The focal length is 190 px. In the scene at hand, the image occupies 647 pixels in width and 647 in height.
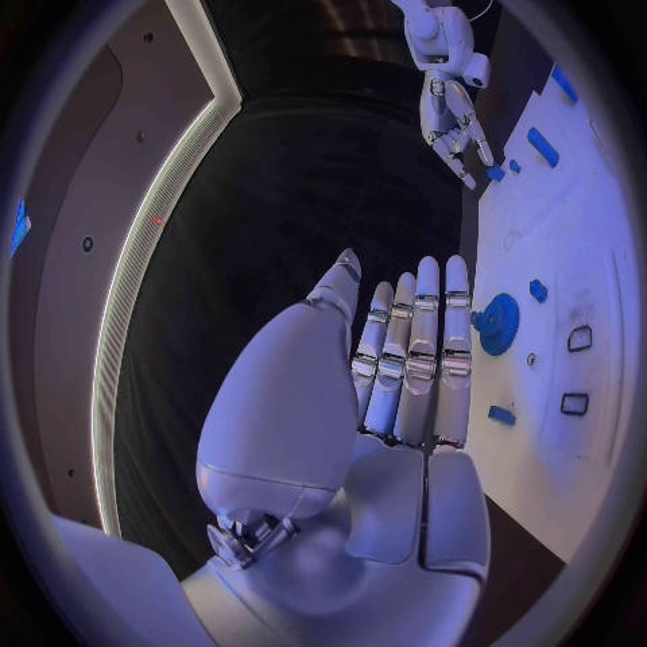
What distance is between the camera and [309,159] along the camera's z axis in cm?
77.5

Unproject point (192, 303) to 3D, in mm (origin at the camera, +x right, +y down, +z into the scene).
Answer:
(-662, -80, 764)

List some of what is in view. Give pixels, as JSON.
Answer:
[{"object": "gear", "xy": [496, 322]}]

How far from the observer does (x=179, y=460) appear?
2.198ft

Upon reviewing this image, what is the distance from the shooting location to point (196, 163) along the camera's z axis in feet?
3.02

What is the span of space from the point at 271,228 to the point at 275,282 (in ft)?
0.69

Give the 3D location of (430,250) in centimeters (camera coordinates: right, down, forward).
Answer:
(40.5, -23.0, 62.6)

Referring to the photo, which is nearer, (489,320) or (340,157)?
(489,320)

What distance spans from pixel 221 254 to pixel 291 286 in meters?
0.41

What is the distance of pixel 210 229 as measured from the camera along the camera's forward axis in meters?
0.81

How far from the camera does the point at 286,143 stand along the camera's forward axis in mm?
823

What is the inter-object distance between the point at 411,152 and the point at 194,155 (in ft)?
4.62

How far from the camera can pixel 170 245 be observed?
854mm

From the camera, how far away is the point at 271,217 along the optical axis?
752mm

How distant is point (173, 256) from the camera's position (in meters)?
0.83

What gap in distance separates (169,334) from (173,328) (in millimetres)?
44
